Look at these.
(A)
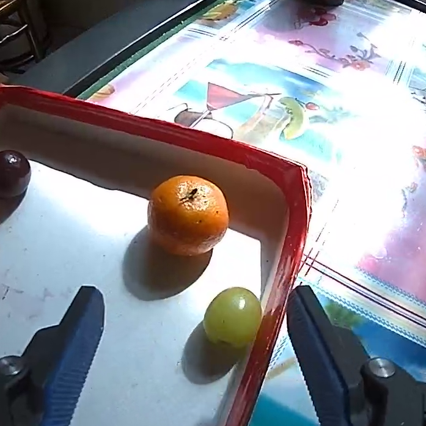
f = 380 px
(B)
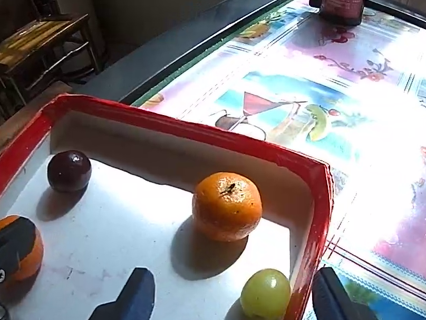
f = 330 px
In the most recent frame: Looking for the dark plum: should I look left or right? left
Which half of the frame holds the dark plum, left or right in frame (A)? left
